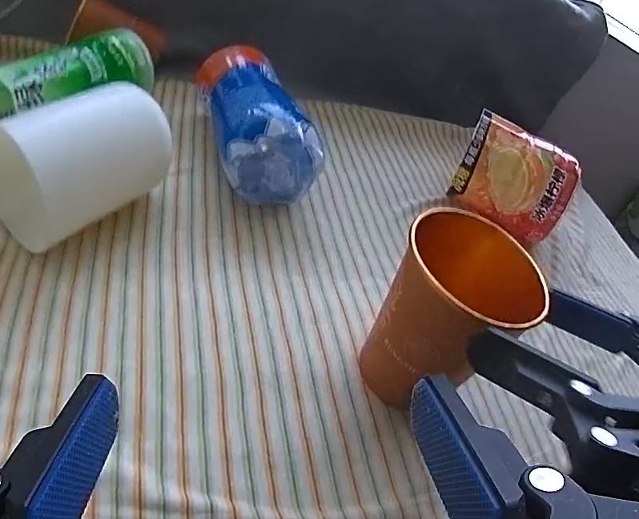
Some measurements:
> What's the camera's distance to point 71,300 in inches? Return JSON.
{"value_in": 8.7}
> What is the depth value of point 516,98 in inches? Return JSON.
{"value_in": 22.3}
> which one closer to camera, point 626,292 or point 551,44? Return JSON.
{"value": "point 626,292"}
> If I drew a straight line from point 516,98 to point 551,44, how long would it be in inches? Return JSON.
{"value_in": 3.4}
